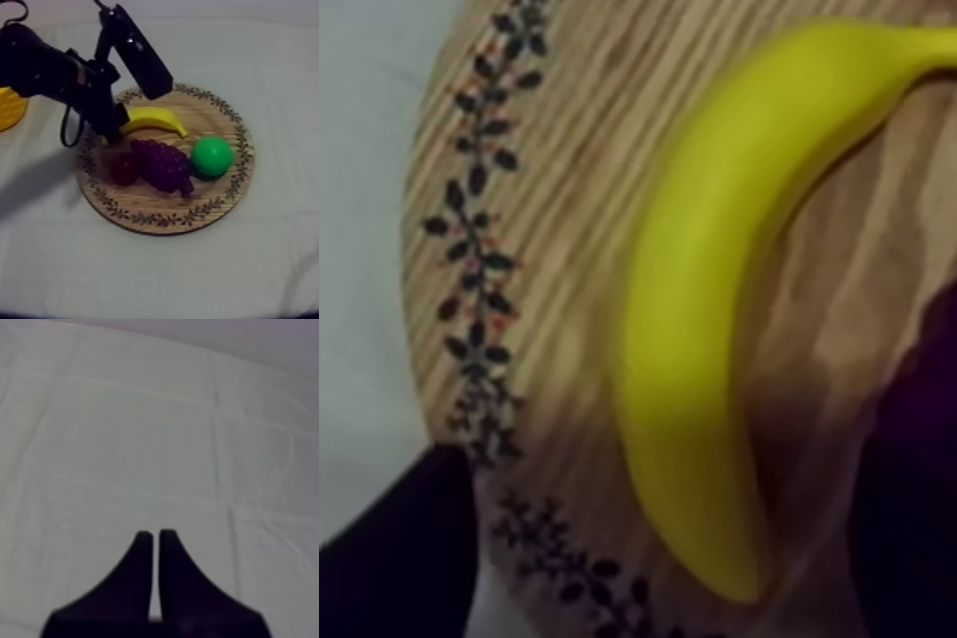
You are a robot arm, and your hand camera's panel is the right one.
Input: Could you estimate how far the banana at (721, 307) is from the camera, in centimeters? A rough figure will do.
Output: ~21 cm
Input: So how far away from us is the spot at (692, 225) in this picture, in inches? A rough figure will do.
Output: ~8 in
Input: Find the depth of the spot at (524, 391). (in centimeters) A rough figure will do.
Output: ~24 cm
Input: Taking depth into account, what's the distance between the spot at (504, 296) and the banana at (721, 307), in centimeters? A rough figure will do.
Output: ~7 cm
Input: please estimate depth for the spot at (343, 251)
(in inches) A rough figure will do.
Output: ~11 in
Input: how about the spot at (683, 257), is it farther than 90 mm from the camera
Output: yep
